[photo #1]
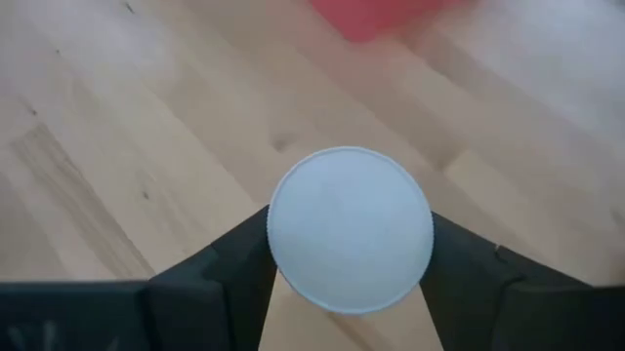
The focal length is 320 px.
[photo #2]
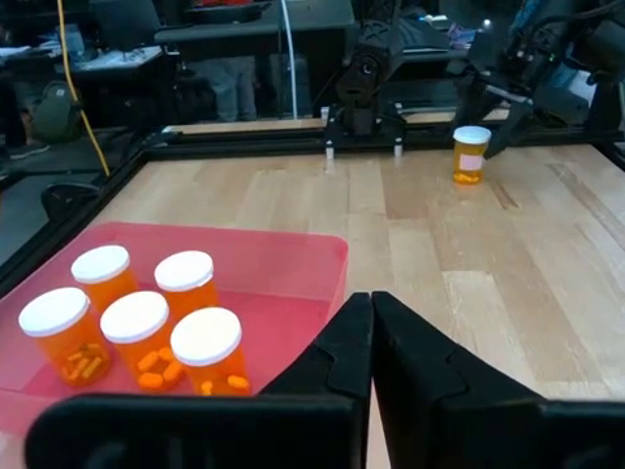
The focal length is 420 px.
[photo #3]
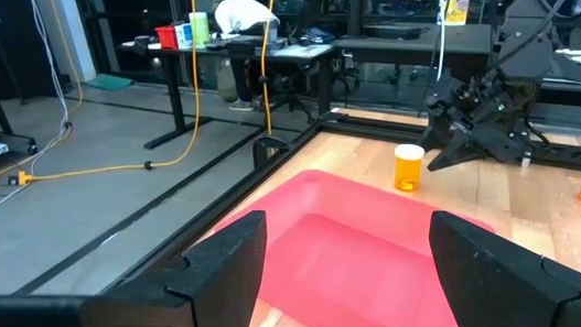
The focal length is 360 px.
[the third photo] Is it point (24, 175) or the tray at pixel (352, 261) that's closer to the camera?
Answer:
the tray at pixel (352, 261)
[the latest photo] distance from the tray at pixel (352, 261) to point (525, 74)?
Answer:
328 mm
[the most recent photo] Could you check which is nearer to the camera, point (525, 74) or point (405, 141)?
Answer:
point (525, 74)
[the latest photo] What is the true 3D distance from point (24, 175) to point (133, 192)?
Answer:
823 mm
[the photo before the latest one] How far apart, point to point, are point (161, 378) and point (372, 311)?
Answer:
274 mm
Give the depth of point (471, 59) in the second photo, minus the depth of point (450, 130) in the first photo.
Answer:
224 mm
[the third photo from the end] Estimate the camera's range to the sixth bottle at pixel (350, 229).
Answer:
75 mm
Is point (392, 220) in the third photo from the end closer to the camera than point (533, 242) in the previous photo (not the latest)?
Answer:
yes
